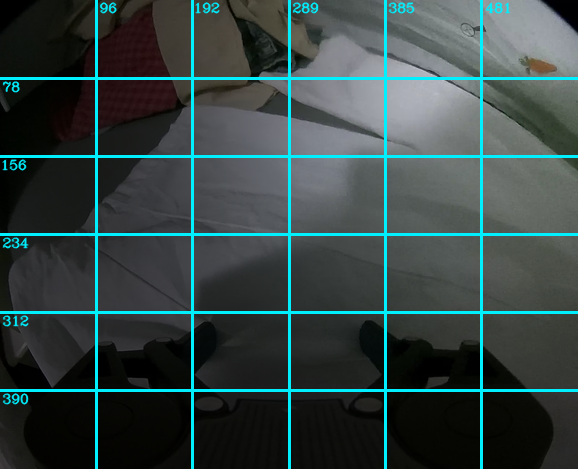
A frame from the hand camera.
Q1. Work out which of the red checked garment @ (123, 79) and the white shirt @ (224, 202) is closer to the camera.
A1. The white shirt

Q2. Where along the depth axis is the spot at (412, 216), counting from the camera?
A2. Roughly 19.9cm

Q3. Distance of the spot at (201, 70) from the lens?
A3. Roughly 26.4cm

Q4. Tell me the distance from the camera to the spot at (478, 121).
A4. Roughly 26.9cm

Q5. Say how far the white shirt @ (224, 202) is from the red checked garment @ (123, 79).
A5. Roughly 27.6cm

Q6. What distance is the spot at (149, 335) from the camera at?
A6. Roughly 15.2cm

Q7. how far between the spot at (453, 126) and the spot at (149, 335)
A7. Roughly 37.7cm

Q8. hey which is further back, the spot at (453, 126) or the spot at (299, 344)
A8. The spot at (453, 126)

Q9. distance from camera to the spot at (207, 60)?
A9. Roughly 26.2cm

